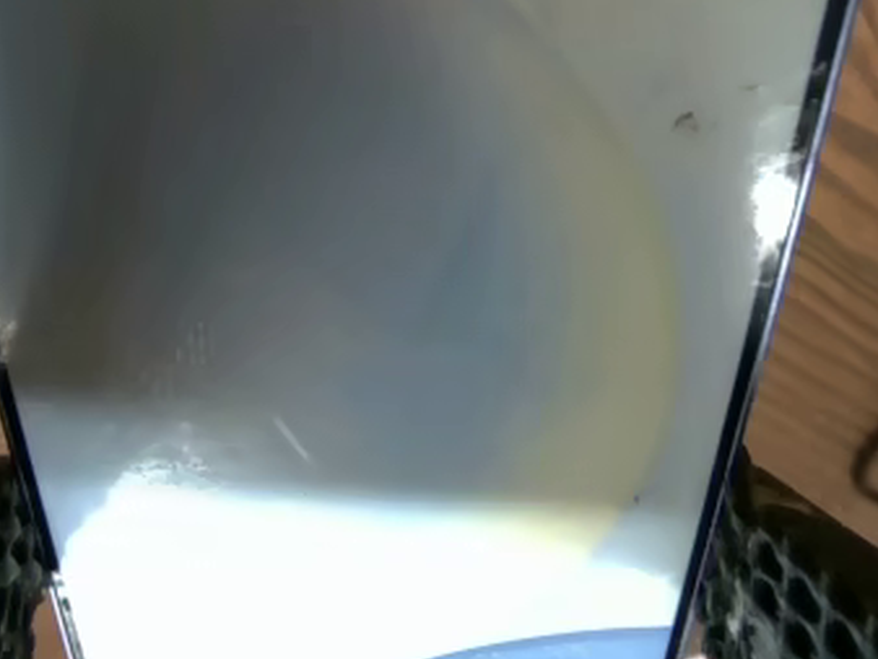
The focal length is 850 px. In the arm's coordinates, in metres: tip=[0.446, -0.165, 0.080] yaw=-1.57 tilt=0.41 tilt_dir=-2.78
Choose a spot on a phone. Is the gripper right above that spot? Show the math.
Phone: at (370, 9)
Where the gripper would land: (378, 504)
Error right in the image: about 0.001 m
Error up in the image: about 0.054 m
Image right, in the arm's axes = (cos(yaw), sin(yaw)) = (cos(-1.57), sin(-1.57)) = (0.001, -1.000)
Image up, in the arm's axes = (-sin(yaw), cos(yaw)) = (1.000, 0.001)
Move = error right * image right + error up * image up = 0.001 * (0.001, -1.000) + 0.054 * (1.000, 0.001) = (0.054, -0.001) m
New position = tip + move = (0.446, -0.165) + (0.054, -0.001) = (0.500, -0.166) m
Length of the move = sqrt(0.054^2 + (-0.001)^2) = 0.054 m
Lined up (within 0.02 m)? 0.054 >= 0.02, so no
